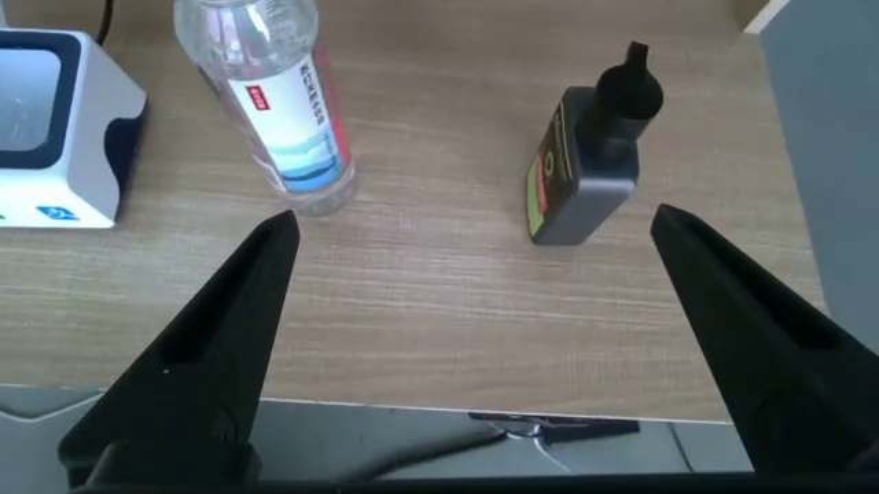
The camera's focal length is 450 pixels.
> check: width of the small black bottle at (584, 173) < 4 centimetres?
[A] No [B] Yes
A
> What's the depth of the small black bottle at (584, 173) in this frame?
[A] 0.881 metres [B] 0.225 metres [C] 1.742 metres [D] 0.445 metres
B
